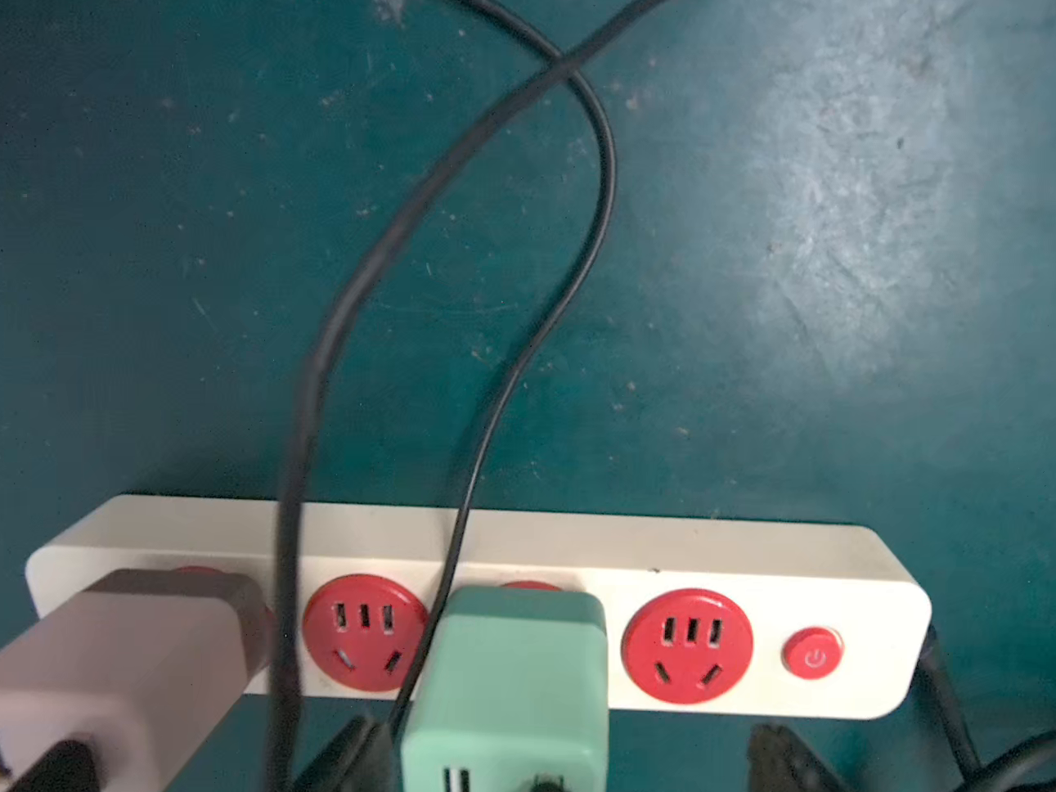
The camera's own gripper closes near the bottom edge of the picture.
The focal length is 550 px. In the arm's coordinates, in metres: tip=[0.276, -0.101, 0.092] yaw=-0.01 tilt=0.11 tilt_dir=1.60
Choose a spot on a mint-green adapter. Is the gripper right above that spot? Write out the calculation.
Mint-green adapter: pixel (508, 695)
Spot straight below the gripper: (574, 700)
Offset right in the picture: about -0.012 m
Offset up in the picture: about -0.001 m
Picture right, in the arm's axes = (cos(yaw), sin(yaw)) = (cos(-0.01), sin(-0.01)) = (1.000, -0.010)
Picture up, in the arm's axes = (-sin(yaw), cos(yaw)) = (0.010, 1.000)
Move = offset right * picture right + offset up * picture up = -0.012 * (1.000, -0.010) + (-0.001) * (0.010, 1.000) = (-0.012, -0.001) m
Target = tip + move = (0.276, -0.101) + (-0.012, -0.001) = (0.264, -0.102) m
Length of the move = sqrt((-0.012)^2 + (-0.001)^2) = 0.012 m
Lined up (within 0.02 m)? 0.012 < 0.02, so yes
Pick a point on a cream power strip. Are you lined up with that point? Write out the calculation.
Cream power strip: pixel (731, 560)
Spot straight below the gripper: (574, 700)
Offset right in the picture: about 0.044 m
Offset up in the picture: about -0.002 m
Picture right, in the arm's axes = (cos(yaw), sin(yaw)) = (cos(-0.01), sin(-0.01)) = (1.000, -0.010)
Picture up, in the arm's axes = (-sin(yaw), cos(yaw)) = (0.010, 1.000)
Move = offset right * picture right + offset up * picture up = 0.044 * (1.000, -0.010) + (-0.002) * (0.010, 1.000) = (0.044, -0.002) m
Target = tip + move = (0.276, -0.101) + (0.044, -0.002) = (0.320, -0.103) m
Length of the move = sqrt(0.044^2 + (-0.002)^2) = 0.044 m
Lined up (within 0.02 m)? 0.044 >= 0.02, so no
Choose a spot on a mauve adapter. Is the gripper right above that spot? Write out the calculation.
Mauve adapter: pixel (108, 687)
Spot straight below the gripper: (574, 700)
Offset right in the picture: about -0.088 m
Offset up in the picture: about 0.003 m
Picture right, in the arm's axes = (cos(yaw), sin(yaw)) = (cos(-0.01), sin(-0.01)) = (1.000, -0.010)
Picture up, in the arm's axes = (-sin(yaw), cos(yaw)) = (0.010, 1.000)
Move = offset right * picture right + offset up * picture up = -0.088 * (1.000, -0.010) + 0.003 * (0.010, 1.000) = (-0.088, 0.004) m
Target = tip + move = (0.276, -0.101) + (-0.088, 0.004) = (0.188, -0.097) m
Length of the move = sqrt((-0.088)^2 + 0.004^2) = 0.088 m
Lined up (within 0.02 m)? 0.088 >= 0.02, so no
